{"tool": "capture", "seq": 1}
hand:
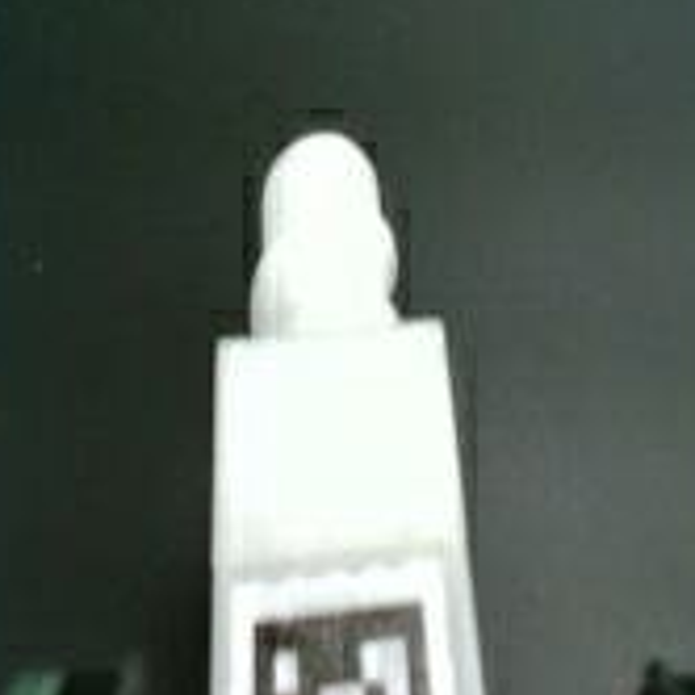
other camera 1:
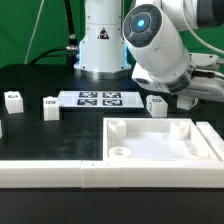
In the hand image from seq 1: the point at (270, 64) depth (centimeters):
15.3
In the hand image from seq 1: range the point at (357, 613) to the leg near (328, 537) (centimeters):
0.7
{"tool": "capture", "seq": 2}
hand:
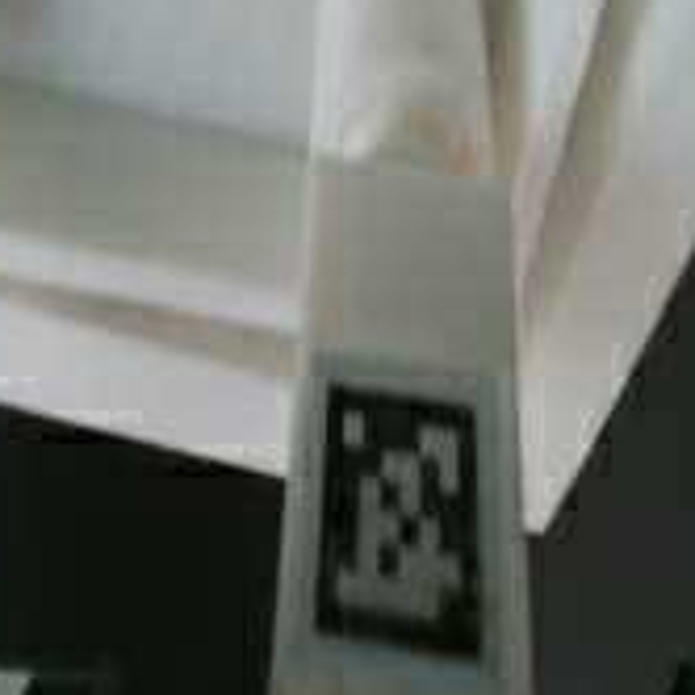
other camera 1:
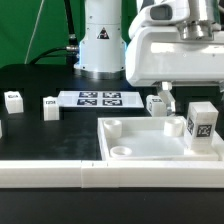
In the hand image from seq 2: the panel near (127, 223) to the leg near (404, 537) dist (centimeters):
7.6
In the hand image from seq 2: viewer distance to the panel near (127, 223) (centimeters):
13.2
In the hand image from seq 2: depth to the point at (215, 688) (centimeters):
26.8
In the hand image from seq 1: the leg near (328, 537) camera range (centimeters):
8.2
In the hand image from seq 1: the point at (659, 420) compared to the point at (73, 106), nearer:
point at (659, 420)
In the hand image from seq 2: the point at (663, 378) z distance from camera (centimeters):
17.8
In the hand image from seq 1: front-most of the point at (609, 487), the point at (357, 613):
point at (357, 613)
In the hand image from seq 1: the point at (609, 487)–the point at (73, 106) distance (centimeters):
12.0
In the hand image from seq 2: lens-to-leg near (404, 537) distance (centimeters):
8.3
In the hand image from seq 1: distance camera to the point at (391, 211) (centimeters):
13.9
